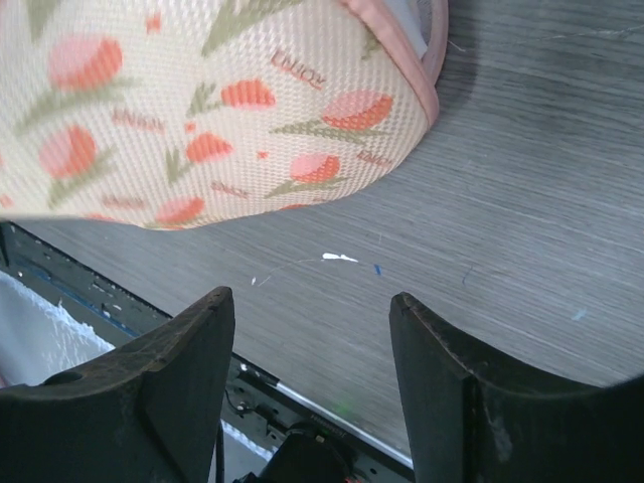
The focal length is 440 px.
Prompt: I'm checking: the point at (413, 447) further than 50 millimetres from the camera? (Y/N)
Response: Y

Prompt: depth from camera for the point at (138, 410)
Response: 70 millimetres

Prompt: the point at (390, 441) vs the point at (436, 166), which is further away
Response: the point at (390, 441)

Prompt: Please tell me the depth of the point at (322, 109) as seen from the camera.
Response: 168 millimetres

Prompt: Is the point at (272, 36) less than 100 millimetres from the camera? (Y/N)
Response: N

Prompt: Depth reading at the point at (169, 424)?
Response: 84 millimetres

